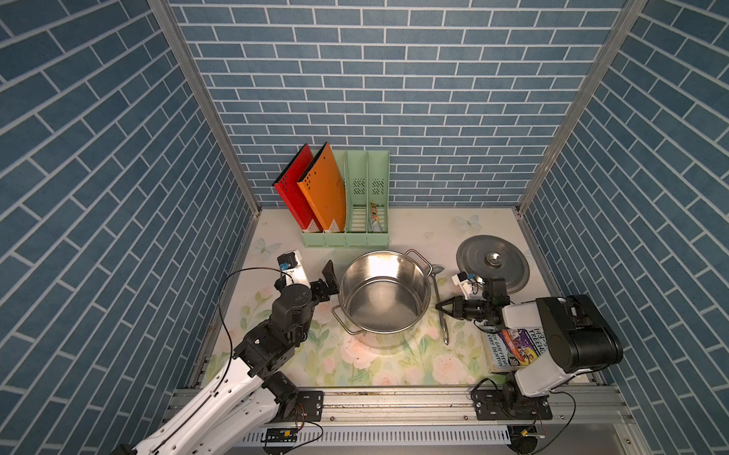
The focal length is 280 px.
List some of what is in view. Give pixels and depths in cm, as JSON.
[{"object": "small item in organizer", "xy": [376, 225], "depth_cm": 114.7}, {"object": "orange folder", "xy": [322, 185], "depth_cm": 90.9}, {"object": "red folder", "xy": [287, 182], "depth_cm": 90.6}, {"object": "green file organizer", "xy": [367, 176], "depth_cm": 112.5}]
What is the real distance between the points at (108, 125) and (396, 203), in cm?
93.9
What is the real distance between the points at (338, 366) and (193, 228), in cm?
60.3
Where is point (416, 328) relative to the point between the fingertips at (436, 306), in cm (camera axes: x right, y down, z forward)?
-7.4, 5.4, -5.9
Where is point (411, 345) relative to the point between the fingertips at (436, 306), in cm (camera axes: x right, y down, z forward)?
-8.9, 10.5, -6.1
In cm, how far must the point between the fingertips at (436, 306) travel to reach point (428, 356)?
15.6
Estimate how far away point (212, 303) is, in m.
0.952
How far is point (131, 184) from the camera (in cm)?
63.5
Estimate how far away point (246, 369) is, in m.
0.482
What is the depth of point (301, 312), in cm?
51.7
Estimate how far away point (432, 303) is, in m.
0.944
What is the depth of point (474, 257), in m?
1.048
